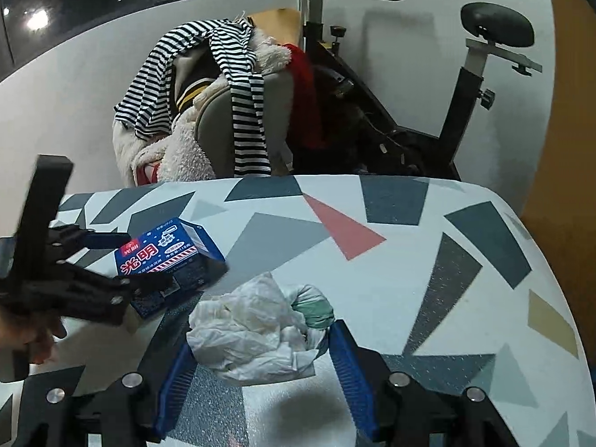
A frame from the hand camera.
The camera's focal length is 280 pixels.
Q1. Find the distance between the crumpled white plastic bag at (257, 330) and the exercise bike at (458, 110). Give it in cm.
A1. Best guess: 74.6 cm.

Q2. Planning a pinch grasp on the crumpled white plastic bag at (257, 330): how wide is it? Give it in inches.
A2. Probably around 2.2 in.

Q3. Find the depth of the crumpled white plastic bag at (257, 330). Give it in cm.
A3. The depth is 10.2 cm.

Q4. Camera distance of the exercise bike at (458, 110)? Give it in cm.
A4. Depth: 49.2 cm.

